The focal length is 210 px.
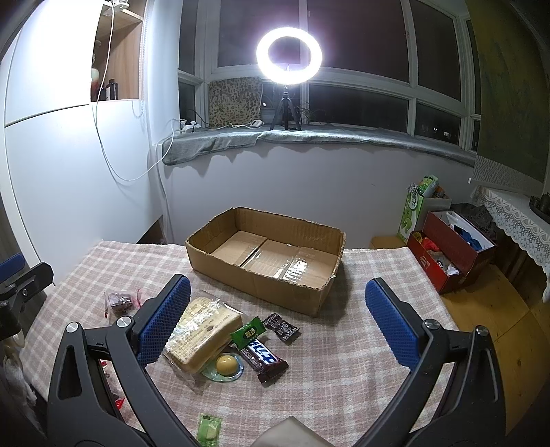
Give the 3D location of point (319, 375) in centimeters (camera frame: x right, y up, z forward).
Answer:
(5.3, -19.3, 20.1)

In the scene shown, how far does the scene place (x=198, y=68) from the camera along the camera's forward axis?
1.142 meters

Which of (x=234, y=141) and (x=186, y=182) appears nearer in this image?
(x=234, y=141)

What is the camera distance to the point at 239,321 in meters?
0.252

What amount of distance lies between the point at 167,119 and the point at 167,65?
0.286 m

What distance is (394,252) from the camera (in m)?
0.412

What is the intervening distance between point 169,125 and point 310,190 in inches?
28.50

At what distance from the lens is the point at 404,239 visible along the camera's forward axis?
2.756 ft

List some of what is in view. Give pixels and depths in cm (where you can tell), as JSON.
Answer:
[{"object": "large clear-wrapped biscuit pack", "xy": [202, 333]}, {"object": "dark patterned sachet", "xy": [281, 327], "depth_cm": 26.6}, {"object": "clear green-edged wrapper", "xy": [225, 366]}, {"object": "open cardboard box", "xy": [309, 230], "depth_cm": 42.1}, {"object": "pale green packet", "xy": [209, 426]}]

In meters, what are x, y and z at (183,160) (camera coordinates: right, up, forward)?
(-0.366, 0.224, 0.760)

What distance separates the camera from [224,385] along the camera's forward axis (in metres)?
0.188

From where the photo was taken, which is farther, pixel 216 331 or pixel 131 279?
pixel 131 279

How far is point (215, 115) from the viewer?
1.264m

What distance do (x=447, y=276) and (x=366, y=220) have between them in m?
0.438

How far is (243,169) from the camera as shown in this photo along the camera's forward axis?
30.83 inches

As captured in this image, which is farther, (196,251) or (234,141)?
(234,141)

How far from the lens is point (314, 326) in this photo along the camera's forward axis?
10.79 inches

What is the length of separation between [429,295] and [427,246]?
0.518 metres
